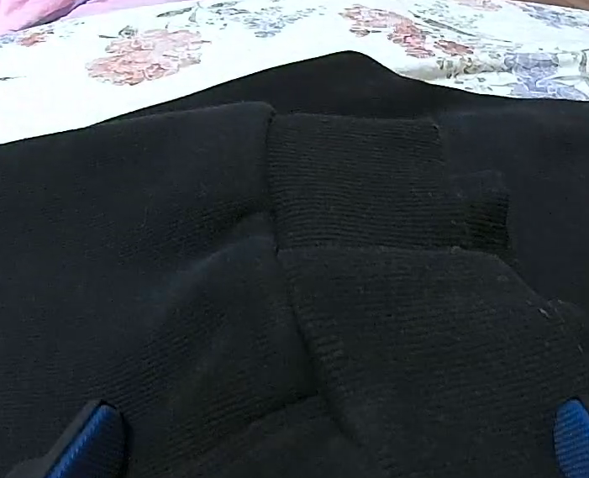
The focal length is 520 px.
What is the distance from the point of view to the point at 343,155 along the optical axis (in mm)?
158

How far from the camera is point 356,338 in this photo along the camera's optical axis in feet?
0.36

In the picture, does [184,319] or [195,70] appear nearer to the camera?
[184,319]

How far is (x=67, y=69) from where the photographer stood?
0.34m

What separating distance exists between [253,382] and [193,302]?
0.03 m

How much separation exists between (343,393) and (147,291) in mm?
59

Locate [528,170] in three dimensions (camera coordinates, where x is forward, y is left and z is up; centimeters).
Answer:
(19.1, -9.2, 2.8)

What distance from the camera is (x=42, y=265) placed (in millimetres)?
142

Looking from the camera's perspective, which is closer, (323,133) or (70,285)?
(70,285)

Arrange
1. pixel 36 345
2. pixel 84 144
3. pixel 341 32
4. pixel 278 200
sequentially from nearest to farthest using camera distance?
pixel 36 345, pixel 278 200, pixel 84 144, pixel 341 32

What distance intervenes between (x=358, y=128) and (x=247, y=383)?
0.310 ft

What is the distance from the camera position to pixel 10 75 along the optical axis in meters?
0.35

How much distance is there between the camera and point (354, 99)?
0.725 feet

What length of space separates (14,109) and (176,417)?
0.925 feet

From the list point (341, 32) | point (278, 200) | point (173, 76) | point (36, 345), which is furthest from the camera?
point (341, 32)

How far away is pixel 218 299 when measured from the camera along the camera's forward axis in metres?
0.12

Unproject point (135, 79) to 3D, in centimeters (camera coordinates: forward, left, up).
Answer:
(31.7, 10.4, 10.4)

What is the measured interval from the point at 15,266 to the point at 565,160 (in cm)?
20.8

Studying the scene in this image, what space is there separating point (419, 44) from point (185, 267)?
0.29 m

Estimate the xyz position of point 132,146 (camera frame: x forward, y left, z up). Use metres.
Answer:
(0.164, 0.054, 0.031)

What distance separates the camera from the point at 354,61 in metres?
0.24

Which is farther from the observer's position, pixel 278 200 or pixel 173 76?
pixel 173 76

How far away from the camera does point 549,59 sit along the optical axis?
1.110ft
